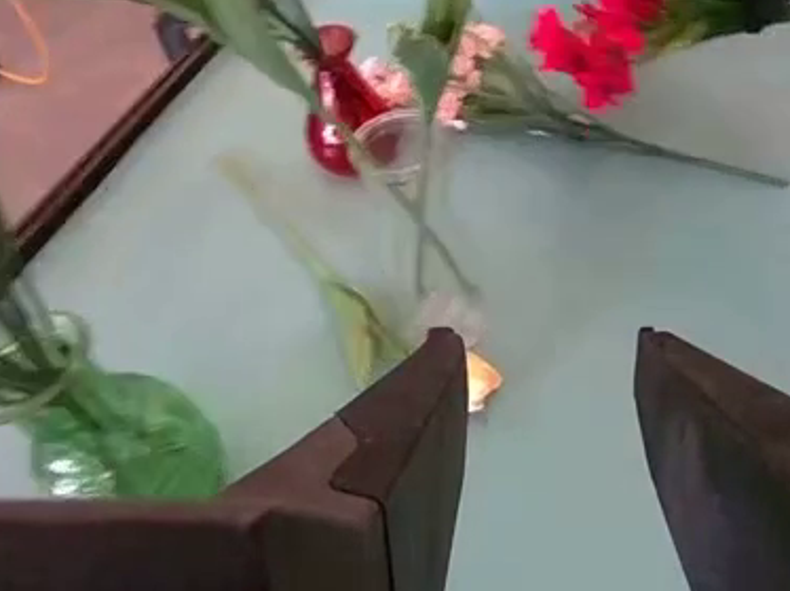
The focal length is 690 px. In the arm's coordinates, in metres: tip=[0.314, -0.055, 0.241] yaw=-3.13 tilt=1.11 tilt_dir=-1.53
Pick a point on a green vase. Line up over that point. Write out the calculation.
Green vase: at (123, 440)
Spot straight below the gripper: below the picture
Gap right in the picture ~ -0.179 m
Gap up in the picture ~ 0.077 m
Picture right, in the arm's axes = (cos(yaw), sin(yaw)) = (cos(-3.13), sin(-3.13)) = (-1.000, -0.012)
Picture up, in the arm's axes = (-sin(yaw), cos(yaw)) = (0.012, -1.000)
Move = gap right * picture right + gap up * picture up = -0.179 * (-1.000, -0.012) + 0.077 * (0.012, -1.000) = (0.180, -0.075) m
Target = tip + move = (0.314, -0.055) + (0.180, -0.075) = (0.494, -0.130) m
Length of the move = sqrt(0.180**2 + (-0.075)**2) = 0.195 m
Lined up before the move (within 0.02 m)? 0.195 >= 0.02, so no
